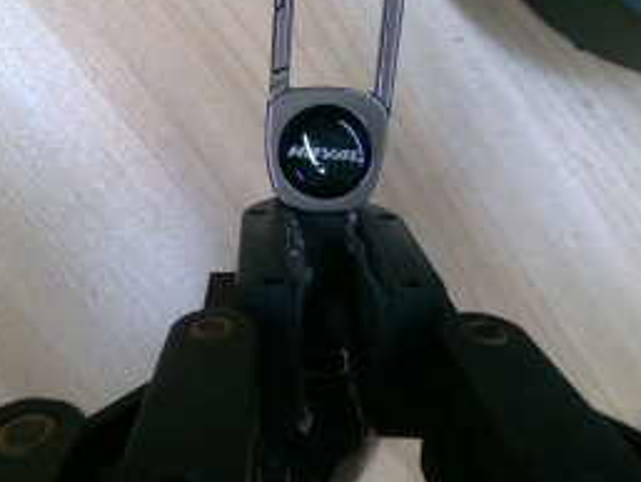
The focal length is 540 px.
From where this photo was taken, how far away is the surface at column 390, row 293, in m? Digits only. 0.076
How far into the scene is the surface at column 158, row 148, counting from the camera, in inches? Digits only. 5.8
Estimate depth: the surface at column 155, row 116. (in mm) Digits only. 145
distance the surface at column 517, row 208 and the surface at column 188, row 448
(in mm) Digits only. 131
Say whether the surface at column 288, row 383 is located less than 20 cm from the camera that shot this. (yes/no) Yes.
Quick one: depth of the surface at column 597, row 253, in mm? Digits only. 165
